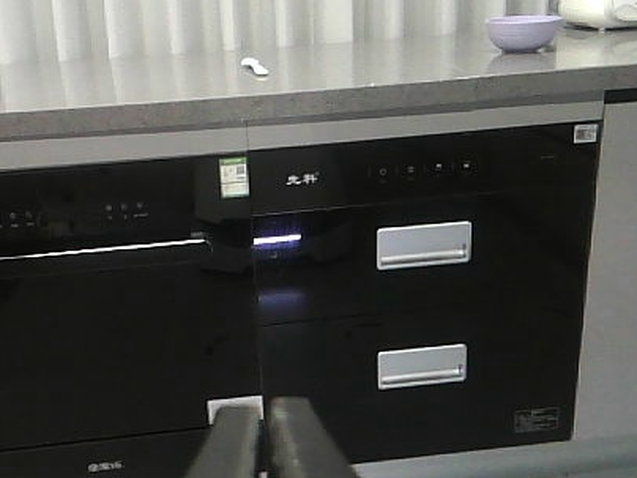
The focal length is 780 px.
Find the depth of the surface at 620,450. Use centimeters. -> 159.3 centimeters.
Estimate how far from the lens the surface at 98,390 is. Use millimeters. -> 1316 millimeters.
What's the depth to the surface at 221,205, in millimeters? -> 1243 millimeters.
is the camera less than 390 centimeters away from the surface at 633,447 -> Yes.
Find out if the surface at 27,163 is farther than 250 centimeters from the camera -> No.
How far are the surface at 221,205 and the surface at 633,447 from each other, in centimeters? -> 96.4 centimeters.
